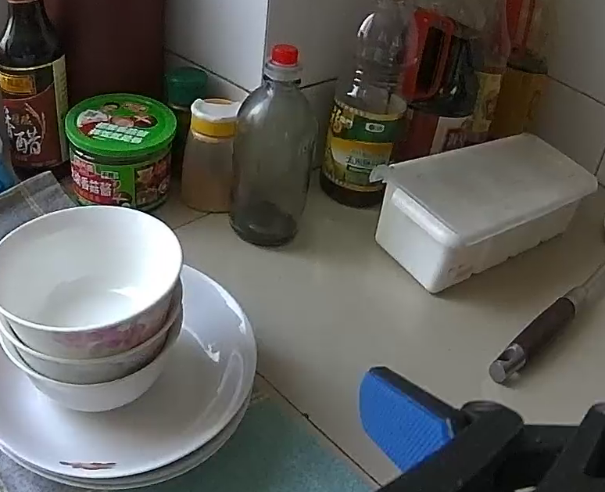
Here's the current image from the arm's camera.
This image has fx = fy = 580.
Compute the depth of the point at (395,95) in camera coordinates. The camera is 55.8 centimetres from the point at (395,95).
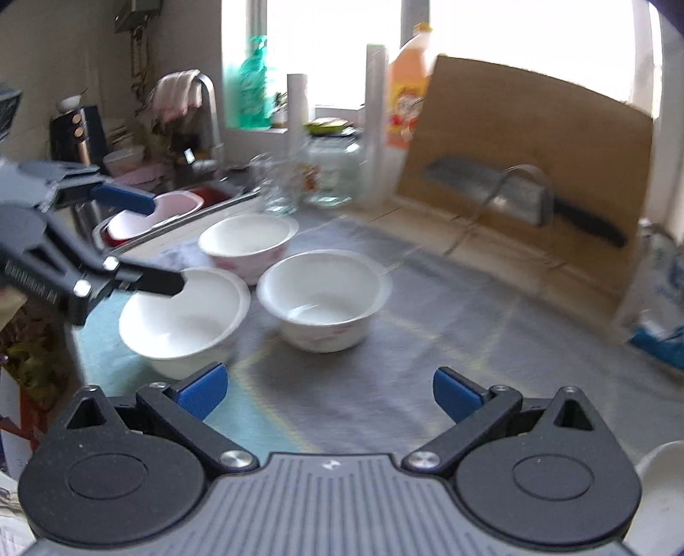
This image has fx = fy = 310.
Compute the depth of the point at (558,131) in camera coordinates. The camera is 30.6 centimetres from the point at (558,131).
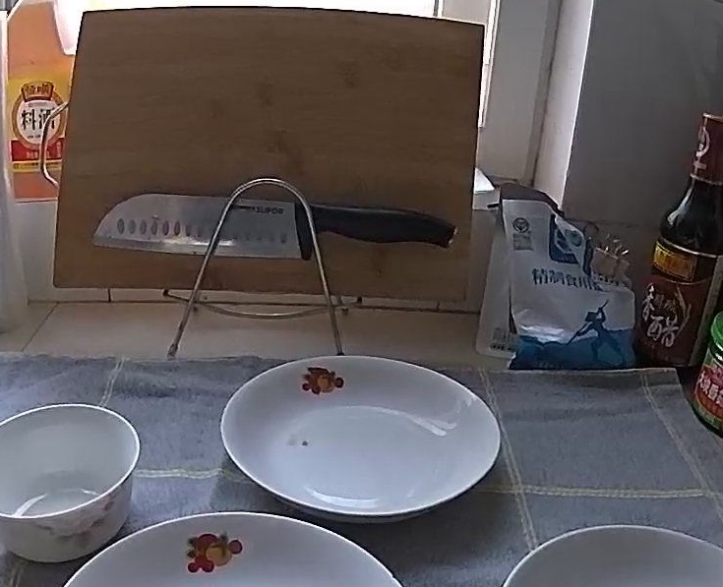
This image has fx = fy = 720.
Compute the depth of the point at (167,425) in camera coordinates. The camera is 52.6 centimetres from the point at (167,425).
